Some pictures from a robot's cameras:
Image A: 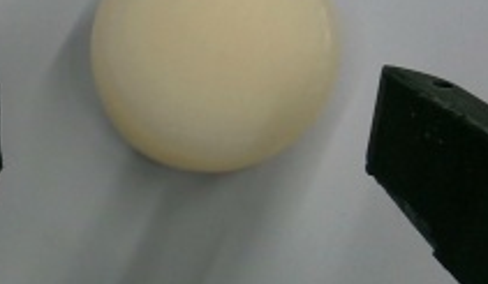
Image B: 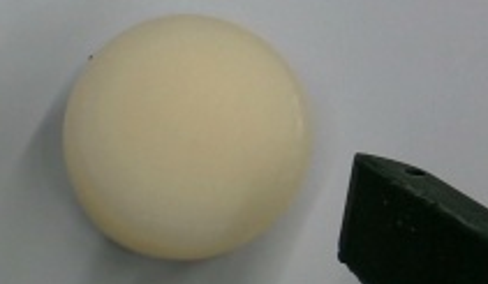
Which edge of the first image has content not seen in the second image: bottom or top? bottom
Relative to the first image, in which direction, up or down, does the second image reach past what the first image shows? up
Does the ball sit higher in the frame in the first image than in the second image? yes
